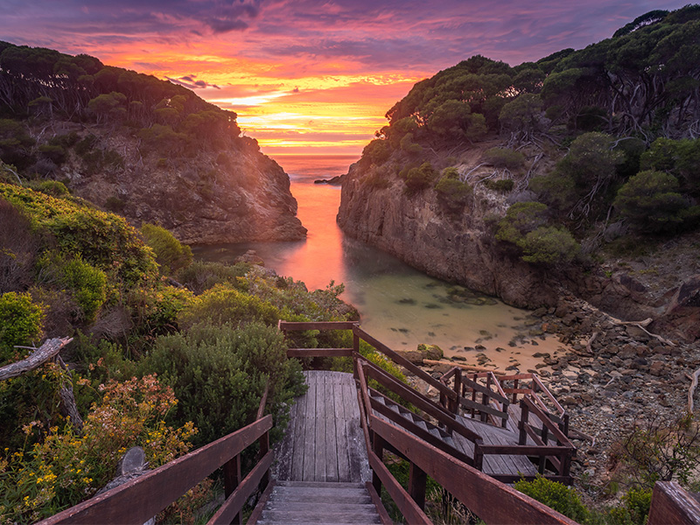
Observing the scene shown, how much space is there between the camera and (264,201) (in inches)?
1642

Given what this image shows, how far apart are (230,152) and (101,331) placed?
3760 cm

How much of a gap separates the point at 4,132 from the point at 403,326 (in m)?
37.6

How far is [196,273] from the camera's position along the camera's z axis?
15.1 meters

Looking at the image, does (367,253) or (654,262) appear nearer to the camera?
(654,262)

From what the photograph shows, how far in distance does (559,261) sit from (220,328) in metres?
20.6

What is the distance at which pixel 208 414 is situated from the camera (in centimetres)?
472

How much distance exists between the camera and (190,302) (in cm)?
860

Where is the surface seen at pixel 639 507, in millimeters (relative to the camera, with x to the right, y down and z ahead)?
(3528, 3011, 4814)

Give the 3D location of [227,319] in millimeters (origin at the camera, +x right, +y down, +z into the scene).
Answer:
(-2695, 1244, 7738)

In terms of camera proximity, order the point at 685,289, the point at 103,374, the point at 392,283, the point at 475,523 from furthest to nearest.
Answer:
the point at 392,283 > the point at 685,289 > the point at 103,374 > the point at 475,523

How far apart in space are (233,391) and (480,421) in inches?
273

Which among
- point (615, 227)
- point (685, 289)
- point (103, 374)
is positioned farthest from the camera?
point (615, 227)

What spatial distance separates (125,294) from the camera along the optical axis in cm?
824

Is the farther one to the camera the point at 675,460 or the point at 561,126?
the point at 561,126

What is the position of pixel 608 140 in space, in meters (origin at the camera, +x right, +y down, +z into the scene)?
(14.38, -6.86, 21.82)

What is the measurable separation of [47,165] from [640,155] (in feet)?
139

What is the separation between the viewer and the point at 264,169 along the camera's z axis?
1791 inches

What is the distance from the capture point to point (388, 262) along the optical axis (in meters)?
32.3

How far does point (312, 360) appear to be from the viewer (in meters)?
8.07

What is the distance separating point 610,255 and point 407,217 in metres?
14.7

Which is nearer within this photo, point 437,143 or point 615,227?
point 615,227

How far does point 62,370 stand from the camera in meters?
4.08
